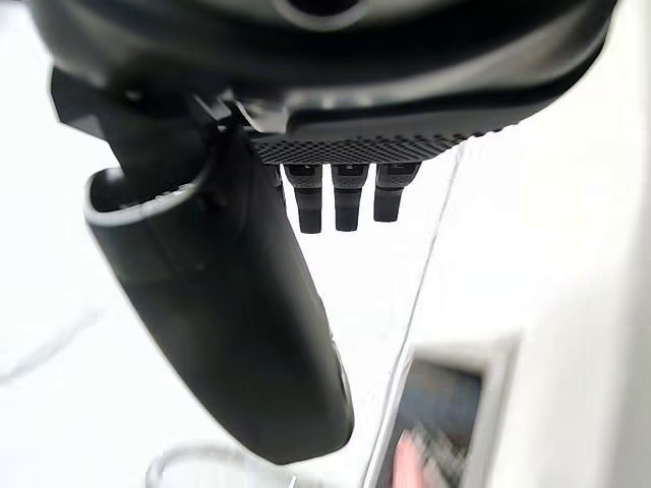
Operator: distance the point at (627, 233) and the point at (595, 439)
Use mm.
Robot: 79 millimeters
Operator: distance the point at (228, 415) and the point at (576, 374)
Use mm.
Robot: 128 millimeters
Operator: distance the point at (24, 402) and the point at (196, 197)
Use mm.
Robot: 695 millimeters
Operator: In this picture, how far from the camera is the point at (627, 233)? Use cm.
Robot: 12.0 centimeters
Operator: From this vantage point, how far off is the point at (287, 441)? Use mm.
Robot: 79 millimeters
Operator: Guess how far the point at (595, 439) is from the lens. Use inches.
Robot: 3.9 inches
